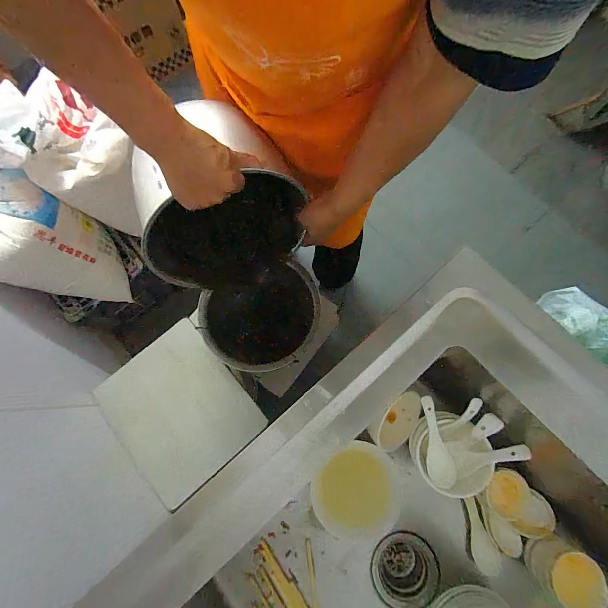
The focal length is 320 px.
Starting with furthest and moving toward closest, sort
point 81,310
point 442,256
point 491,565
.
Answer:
point 442,256, point 81,310, point 491,565

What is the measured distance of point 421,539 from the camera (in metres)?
0.54

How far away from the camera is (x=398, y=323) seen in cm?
111.6

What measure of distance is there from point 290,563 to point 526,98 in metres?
1.65

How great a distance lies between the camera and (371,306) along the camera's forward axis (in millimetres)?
1148

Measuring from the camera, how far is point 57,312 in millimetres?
882

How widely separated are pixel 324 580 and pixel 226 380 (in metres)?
0.46

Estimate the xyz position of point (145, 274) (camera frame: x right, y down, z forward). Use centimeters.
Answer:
(-49.4, -9.1, 98.3)

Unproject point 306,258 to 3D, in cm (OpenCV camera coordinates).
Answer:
(0.9, -15.4, 107.5)

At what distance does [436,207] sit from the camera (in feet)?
4.34

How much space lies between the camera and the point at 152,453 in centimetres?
72.4

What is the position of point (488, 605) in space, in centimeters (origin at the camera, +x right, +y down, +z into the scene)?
(25.8, 42.1, 44.1)

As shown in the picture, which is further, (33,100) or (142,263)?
(142,263)

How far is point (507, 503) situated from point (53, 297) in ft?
3.73

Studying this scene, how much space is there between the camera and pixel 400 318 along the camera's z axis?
111.8 cm

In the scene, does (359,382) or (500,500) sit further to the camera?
(500,500)

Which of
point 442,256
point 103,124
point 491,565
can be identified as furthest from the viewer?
point 442,256

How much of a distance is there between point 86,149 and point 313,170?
1.705 ft

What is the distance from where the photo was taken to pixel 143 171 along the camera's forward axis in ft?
1.62

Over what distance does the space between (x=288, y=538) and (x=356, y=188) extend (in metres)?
0.59

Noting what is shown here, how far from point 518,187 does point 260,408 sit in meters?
1.28

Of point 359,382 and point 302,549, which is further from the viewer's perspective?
point 302,549

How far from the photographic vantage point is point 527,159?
122.0cm
